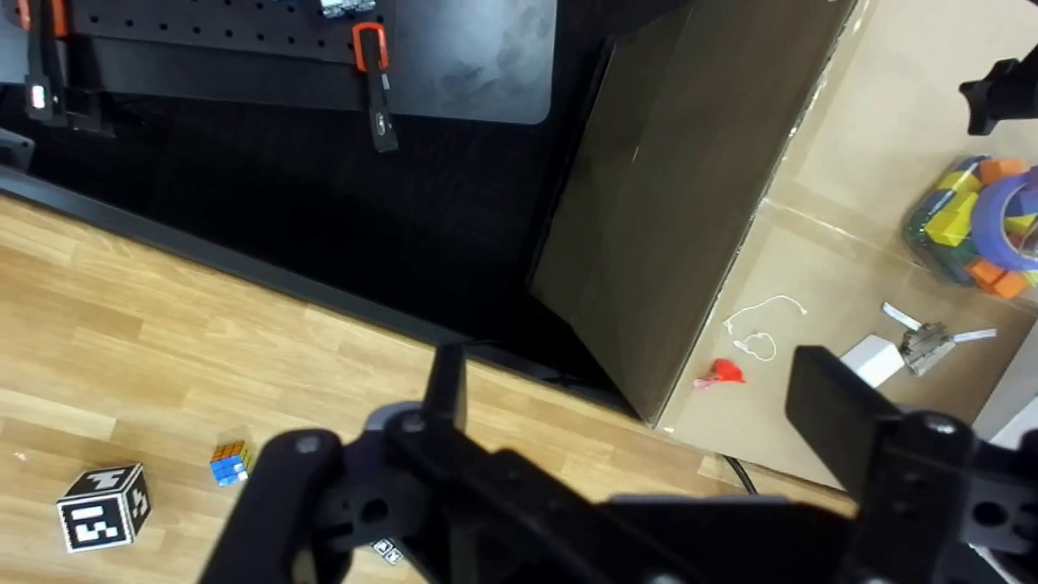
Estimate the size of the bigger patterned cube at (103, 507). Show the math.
Real span ≈ 7.4 cm
Endpoints: (98, 470), (110, 546)
Apparent span = √((110 - 98)² + (546 - 470)²) = 77 px
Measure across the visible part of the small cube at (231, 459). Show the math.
Real span ≈ 4.0 cm
Endpoints: (227, 444), (237, 482)
Apparent span = √((237 - 227)² + (482 - 444)²) = 39 px
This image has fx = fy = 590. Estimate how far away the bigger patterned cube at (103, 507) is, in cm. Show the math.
Distance from the camera = focal length · real span / apparent span = 590 · 7.4 / 77 = 56.7 cm
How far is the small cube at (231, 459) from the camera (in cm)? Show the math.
Distance from the camera = focal length · real span / apparent span = 590 · 4.0 / 39 = 60.5 cm
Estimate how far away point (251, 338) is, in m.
0.608
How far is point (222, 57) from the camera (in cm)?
52.9
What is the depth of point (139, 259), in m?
0.567
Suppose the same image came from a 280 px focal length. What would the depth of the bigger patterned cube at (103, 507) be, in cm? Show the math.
Distance from the camera = focal length · real span / apparent span = 280 · 7.4 / 77 = 26.9 cm
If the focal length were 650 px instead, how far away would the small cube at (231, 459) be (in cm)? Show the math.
Distance from the camera = focal length · real span / apparent span = 650 · 4.0 / 39 = 66.7 cm
